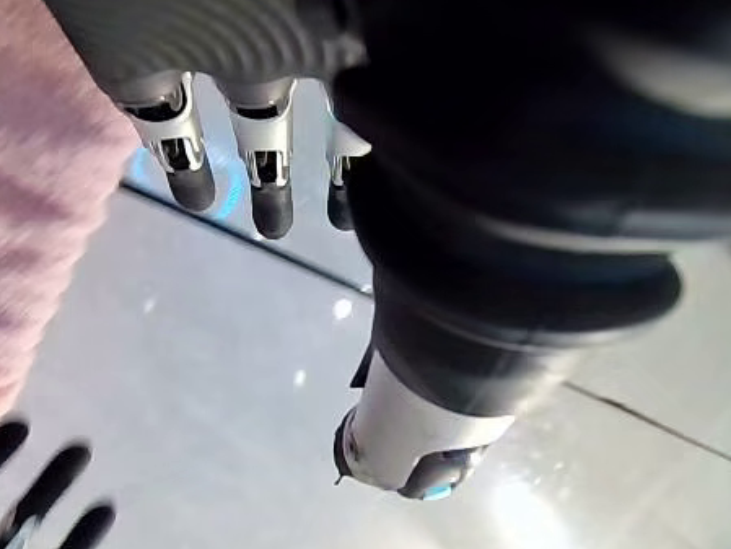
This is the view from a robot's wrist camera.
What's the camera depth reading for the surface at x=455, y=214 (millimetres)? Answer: 70 mm
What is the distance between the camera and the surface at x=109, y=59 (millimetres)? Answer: 119 mm
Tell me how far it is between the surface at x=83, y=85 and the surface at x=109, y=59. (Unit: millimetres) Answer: 73 mm
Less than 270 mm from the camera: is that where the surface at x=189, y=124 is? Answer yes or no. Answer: yes
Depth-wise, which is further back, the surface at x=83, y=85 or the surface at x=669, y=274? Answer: the surface at x=83, y=85
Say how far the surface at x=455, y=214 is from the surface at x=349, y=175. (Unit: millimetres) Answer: 29 mm
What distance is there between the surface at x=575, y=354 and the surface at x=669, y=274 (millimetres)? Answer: 19 mm
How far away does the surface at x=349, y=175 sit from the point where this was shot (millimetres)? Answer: 93 mm
